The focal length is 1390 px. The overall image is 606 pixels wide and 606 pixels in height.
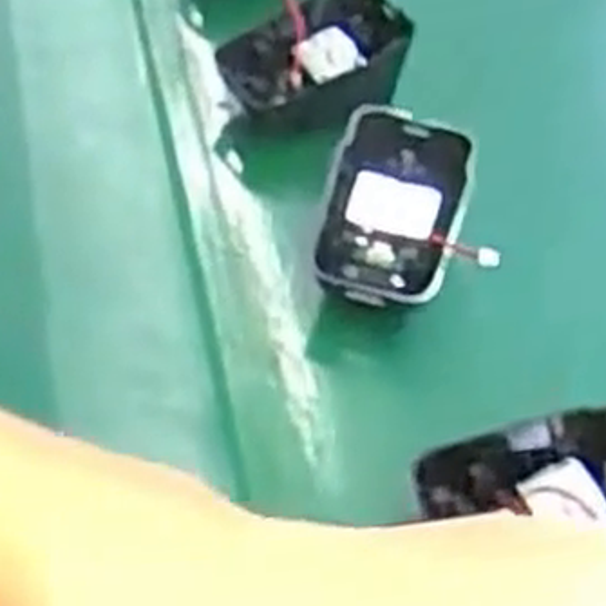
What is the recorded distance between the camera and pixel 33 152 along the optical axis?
497mm

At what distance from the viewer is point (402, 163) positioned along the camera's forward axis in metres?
0.47

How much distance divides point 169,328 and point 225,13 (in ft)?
0.61

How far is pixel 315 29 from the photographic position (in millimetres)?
534

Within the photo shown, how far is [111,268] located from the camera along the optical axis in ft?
1.50

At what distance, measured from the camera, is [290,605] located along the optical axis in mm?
229

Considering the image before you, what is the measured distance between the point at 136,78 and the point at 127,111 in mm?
19

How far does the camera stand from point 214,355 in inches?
17.36

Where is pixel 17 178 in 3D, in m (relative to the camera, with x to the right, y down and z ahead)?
(-0.100, -0.044, 0.489)

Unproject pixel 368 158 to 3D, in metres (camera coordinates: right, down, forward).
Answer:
(0.022, -0.049, 0.470)

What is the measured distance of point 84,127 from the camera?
508 mm

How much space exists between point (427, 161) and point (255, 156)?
0.247 ft

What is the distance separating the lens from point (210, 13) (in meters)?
0.58

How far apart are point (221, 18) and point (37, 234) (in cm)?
15.2

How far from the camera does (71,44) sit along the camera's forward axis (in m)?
0.54

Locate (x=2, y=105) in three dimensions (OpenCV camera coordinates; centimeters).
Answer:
(-10.9, -7.1, 50.8)
